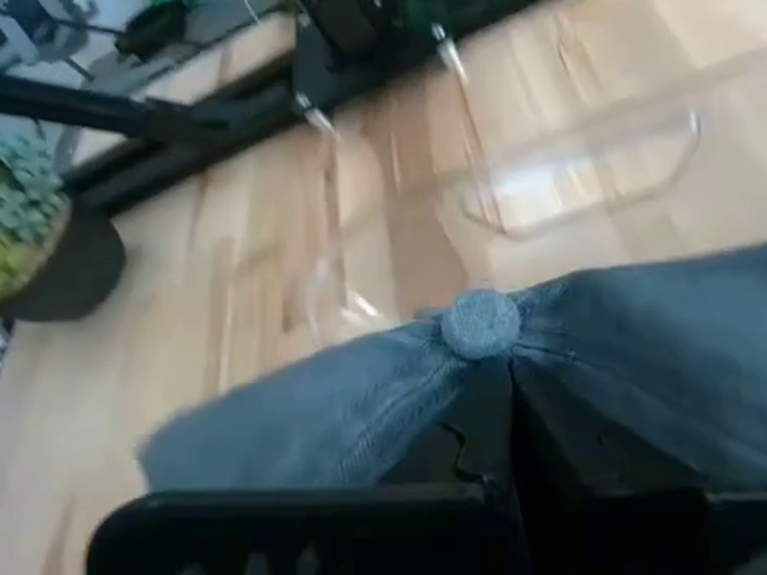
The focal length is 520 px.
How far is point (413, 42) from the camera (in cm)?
34.8
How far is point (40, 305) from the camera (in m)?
0.355
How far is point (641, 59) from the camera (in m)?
0.290
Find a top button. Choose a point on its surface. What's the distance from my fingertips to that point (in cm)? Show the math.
Where the fingertips would meet: at (510, 376), depth ≈ 10.9 cm
Top button: at (480, 325), depth ≈ 10.7 cm
Ahead = object depth − fingertip depth = 10.7 − 10.9 = -0.2 cm
Right of the fingertips ≈ -0.7 cm
Down from the fingertips ≈ -1.1 cm
Straight-line distance = √(ahead² + right² + down²) = √((-0.2)² + (-0.7)² + (-1.1)²) = 1.3 cm
